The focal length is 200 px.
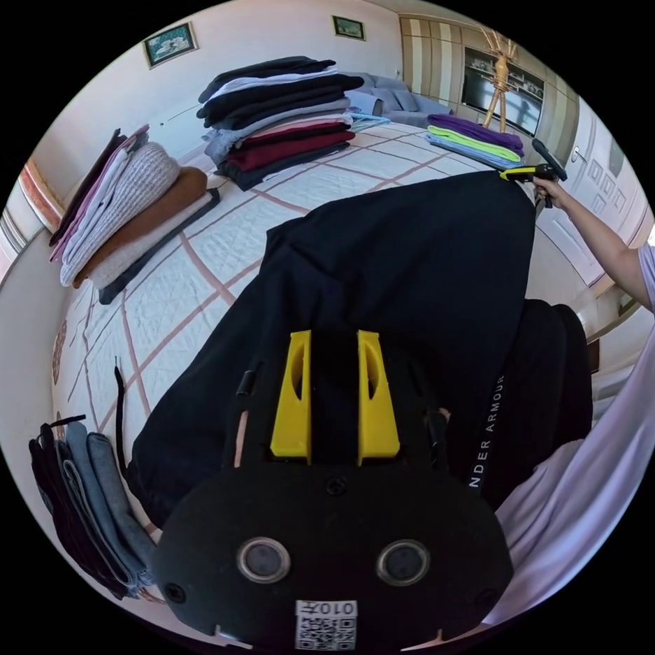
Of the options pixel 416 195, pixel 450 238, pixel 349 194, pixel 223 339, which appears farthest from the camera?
pixel 349 194

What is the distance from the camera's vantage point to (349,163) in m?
0.46

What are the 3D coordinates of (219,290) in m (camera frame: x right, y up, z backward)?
(-0.177, 0.062, -0.290)

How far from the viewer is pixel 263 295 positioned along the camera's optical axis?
0.24 meters

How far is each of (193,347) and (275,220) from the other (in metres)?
0.28

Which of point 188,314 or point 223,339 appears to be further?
point 188,314

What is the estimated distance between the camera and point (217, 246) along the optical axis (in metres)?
0.34

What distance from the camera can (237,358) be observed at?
0.662 ft

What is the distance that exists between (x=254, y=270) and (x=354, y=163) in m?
0.47

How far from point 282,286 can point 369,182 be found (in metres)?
0.38

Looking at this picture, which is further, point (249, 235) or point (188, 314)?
point (249, 235)

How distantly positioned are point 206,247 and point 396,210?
0.38 m

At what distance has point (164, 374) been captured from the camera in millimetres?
239

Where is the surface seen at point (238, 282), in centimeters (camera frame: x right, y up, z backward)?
(-14.2, 7.4, -29.1)

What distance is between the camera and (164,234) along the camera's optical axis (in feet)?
1.20

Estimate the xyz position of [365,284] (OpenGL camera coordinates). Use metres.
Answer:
(0.046, 0.053, -0.231)

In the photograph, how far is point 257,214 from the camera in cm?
37.7

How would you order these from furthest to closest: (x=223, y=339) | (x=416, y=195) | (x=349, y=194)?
(x=349, y=194) → (x=416, y=195) → (x=223, y=339)

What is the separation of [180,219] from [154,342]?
1.077 ft

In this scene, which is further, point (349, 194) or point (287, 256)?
point (349, 194)

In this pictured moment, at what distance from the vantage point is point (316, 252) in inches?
10.16

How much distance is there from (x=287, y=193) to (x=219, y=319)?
0.35 m

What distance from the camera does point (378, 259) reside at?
246 mm
